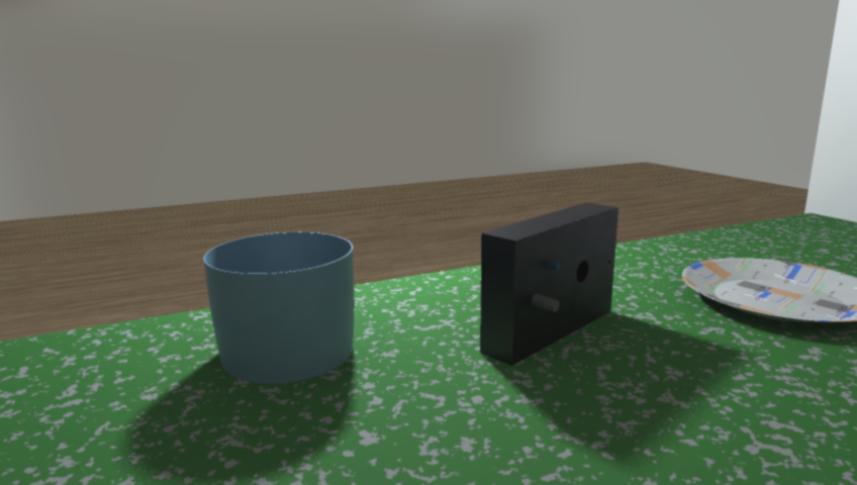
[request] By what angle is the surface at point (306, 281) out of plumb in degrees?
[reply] 0
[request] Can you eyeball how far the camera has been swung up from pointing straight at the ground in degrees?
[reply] 74
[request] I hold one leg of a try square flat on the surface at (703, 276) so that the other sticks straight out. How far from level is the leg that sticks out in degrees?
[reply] 65
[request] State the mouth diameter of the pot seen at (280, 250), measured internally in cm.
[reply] 14.2
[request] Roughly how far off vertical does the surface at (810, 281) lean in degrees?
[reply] 67
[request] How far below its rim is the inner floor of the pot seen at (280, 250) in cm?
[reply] 10.5
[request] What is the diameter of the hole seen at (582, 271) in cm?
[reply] 2.5
